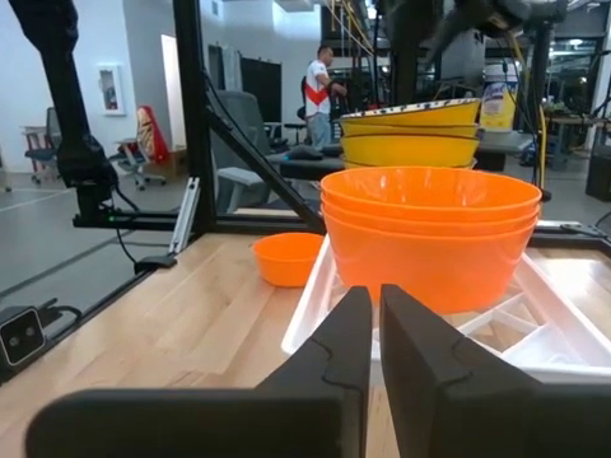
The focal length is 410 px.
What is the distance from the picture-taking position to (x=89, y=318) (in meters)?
0.504

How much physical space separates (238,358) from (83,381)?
0.141 metres

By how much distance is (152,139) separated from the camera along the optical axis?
4955 mm

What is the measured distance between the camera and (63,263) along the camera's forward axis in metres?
2.959

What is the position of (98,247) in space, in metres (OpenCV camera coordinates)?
(-1.581, 0.143, 3.285)

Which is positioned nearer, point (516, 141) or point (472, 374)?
point (472, 374)

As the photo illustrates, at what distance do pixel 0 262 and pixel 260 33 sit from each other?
4230 mm

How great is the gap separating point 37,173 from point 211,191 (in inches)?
223.66

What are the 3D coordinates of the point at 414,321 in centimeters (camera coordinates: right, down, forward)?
(2.2, 1.8, 8.1)

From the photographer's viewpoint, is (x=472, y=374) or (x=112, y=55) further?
(x=112, y=55)

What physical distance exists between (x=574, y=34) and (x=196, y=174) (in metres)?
5.945

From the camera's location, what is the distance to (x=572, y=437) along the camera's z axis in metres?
0.034

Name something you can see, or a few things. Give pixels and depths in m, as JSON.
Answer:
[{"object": "orange bowls", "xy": [429, 242], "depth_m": 0.176}]

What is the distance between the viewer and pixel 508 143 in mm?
1038

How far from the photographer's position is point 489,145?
0.988 meters

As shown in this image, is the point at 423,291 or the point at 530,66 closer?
the point at 423,291

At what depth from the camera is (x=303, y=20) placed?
222.61 inches

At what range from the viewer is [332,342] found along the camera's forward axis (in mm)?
71
